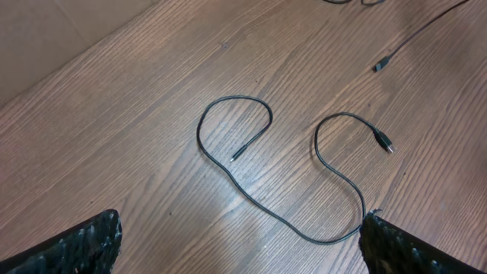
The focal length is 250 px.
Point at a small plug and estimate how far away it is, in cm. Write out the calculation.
Pixel: (384, 141)
Endpoints: (374, 132), (394, 151)
Apparent size = sqrt((394 - 374)^2 + (151 - 132)^2) = 28 px
Real size ≈ 4.8 cm
Depth = focal length * real size / apparent size = 250 * 4.8 / 28 = 42.9 cm
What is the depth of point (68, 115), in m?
0.41
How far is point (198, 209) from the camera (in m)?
0.39
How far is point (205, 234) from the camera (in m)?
0.38
